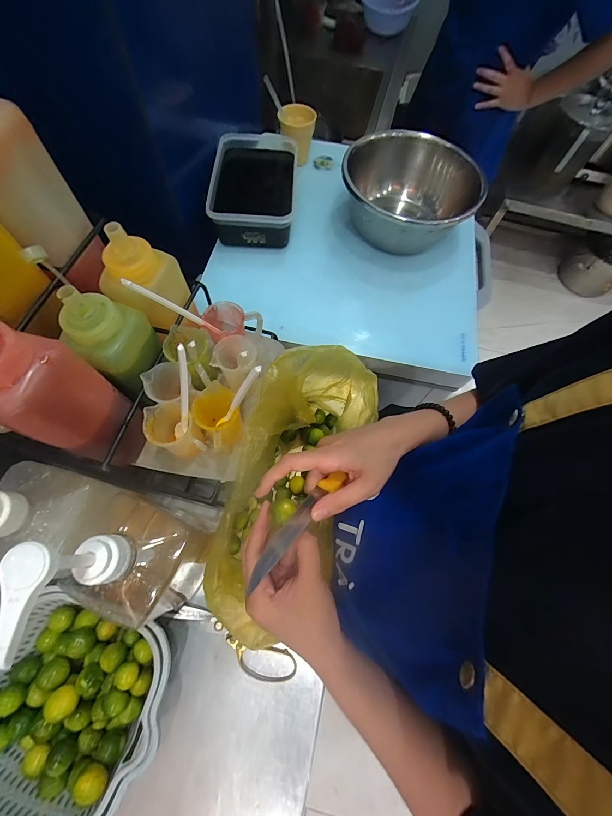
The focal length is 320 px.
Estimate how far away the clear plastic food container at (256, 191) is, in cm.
67.1
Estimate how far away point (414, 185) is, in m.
0.590
